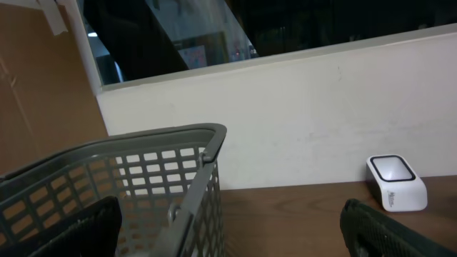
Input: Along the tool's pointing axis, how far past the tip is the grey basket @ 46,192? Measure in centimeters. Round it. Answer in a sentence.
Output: Moving straight along its axis, the tool tip reaches the level of the grey basket @ 46,192 after 21 cm.
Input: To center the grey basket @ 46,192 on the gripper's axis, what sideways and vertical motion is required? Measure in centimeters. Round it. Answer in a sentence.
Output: It's 29 cm left and 17 cm down in the gripper's frame.
